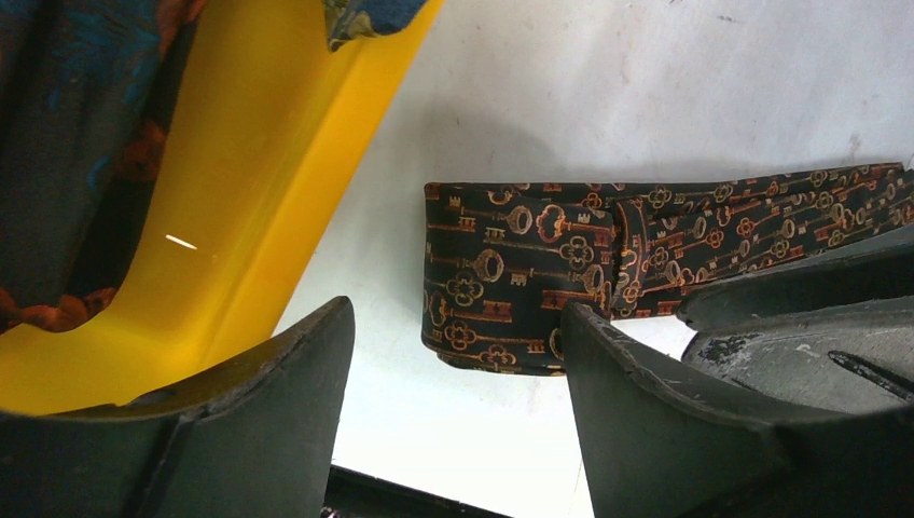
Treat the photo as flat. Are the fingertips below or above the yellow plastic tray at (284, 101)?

below

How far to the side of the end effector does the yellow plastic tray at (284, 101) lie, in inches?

2.2 in left

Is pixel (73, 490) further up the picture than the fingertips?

no

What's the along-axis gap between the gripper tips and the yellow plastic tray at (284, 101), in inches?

2.3 in

